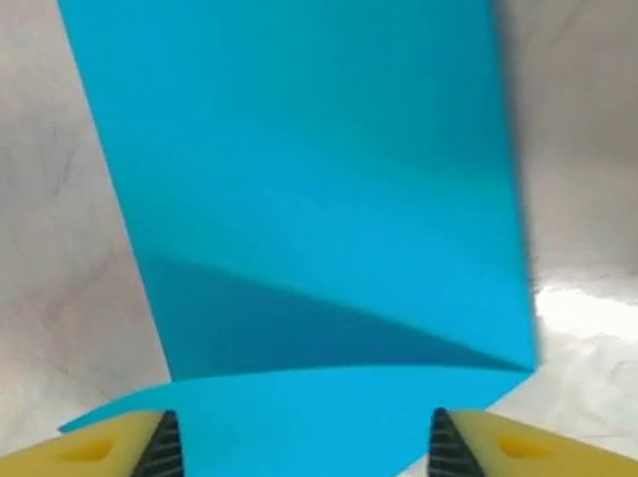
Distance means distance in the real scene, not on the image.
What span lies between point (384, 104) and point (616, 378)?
5.5 centimetres

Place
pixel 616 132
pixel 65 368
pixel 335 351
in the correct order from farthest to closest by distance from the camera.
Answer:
1. pixel 65 368
2. pixel 335 351
3. pixel 616 132

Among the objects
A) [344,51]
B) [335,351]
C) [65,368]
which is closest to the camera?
[344,51]

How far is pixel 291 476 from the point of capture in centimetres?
17.6

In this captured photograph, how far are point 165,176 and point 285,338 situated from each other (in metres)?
0.044

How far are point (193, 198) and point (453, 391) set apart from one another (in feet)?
0.220

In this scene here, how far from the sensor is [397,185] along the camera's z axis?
0.126m

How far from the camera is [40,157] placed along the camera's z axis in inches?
8.39

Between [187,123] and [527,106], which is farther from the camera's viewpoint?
[187,123]

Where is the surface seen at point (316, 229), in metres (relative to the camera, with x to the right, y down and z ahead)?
(-0.001, -0.002, 0.141)

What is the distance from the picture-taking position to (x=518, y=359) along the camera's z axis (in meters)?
0.125

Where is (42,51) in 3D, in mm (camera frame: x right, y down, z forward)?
(-74, -50, 193)

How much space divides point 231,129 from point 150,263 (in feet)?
0.162

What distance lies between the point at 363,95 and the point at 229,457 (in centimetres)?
10.7

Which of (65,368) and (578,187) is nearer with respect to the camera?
(578,187)

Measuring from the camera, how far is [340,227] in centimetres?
13.7

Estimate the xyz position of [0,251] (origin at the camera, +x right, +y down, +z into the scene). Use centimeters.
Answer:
(-11.1, 0.5, 25.6)

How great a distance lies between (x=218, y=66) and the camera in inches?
5.51

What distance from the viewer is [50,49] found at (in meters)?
0.190

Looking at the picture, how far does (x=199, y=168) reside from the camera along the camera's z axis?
155 millimetres

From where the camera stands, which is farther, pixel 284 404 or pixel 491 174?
pixel 284 404

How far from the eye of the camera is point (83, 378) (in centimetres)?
24.3
